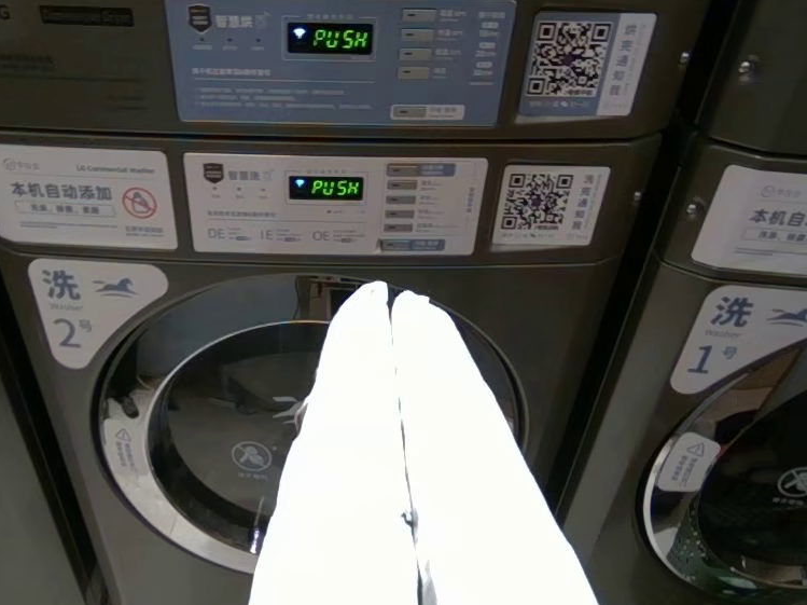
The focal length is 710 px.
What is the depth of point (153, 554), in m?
1.05
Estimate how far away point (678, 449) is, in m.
0.87
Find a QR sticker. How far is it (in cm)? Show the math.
Pixel: (570, 41)
Endpoints: (567, 96), (571, 21)
Size in the image = √((571 − 567)² + (96 − 21)²) = 75 px
Real size ≈ 6.0 cm
Depth = focal length × real size ÷ size in the image = 710 × 6.0 ÷ 75 = 56.8 cm
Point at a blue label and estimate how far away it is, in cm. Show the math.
Pixel: (283, 59)
Endpoints: (172, 57), (504, 64)
Size in the image = √((504 − 172)² + (64 − 57)²) = 332 px
Real size ≈ 27.9 cm
Depth = focal length × real size ÷ size in the image = 710 × 27.9 ÷ 332 = 59.7 cm
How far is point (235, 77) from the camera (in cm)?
60.1
